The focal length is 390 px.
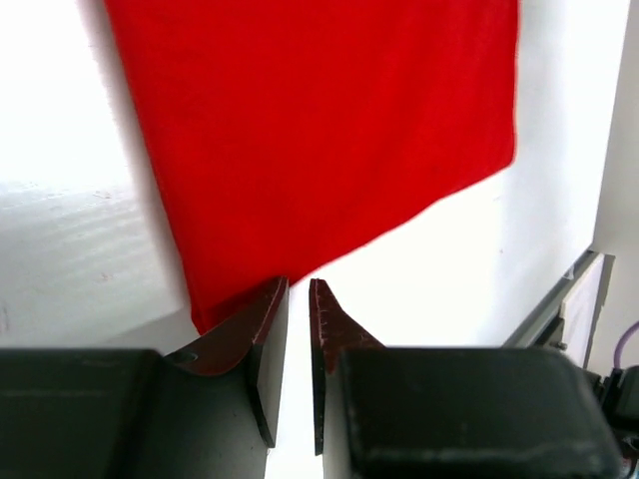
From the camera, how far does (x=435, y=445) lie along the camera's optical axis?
30 millimetres

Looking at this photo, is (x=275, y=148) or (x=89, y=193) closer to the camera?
(x=89, y=193)

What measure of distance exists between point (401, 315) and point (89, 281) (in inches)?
6.84

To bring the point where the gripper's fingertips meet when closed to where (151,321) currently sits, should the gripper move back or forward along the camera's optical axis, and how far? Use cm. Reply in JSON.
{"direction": "back", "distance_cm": 2.3}

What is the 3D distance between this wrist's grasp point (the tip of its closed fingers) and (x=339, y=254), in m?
0.039

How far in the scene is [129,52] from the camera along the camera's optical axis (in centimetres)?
10.4

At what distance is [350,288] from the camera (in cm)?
19.5

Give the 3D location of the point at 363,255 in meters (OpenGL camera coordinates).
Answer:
(0.026, -0.006, -0.197)

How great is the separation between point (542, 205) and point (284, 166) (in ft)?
1.076

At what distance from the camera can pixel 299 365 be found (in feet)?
0.589

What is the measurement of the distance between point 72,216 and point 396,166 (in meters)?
0.145

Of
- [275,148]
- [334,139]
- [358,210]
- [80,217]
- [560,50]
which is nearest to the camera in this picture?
[80,217]

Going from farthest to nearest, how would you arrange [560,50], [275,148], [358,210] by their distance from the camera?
[560,50], [358,210], [275,148]

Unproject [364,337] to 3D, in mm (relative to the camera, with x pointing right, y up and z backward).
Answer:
(12, -21, -88)

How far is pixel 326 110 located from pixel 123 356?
140 mm

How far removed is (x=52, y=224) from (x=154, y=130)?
3.7 centimetres

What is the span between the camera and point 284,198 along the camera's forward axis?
0.151m

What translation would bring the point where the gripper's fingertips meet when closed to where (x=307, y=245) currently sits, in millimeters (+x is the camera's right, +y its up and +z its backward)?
(3, 16, -16)

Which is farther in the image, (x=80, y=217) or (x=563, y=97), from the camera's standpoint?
(x=563, y=97)

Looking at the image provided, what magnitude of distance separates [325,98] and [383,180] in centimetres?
5.5

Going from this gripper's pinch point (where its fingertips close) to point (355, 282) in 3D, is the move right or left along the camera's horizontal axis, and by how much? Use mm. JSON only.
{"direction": "right", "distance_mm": 27}

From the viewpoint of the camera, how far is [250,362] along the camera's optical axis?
7.6 centimetres

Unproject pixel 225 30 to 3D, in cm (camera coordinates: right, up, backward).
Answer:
(-2.7, 6.6, -12.1)

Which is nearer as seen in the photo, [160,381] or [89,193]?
[160,381]

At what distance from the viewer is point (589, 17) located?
1.196 feet

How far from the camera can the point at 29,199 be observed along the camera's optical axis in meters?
0.098

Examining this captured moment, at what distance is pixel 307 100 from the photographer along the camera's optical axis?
14.9 centimetres
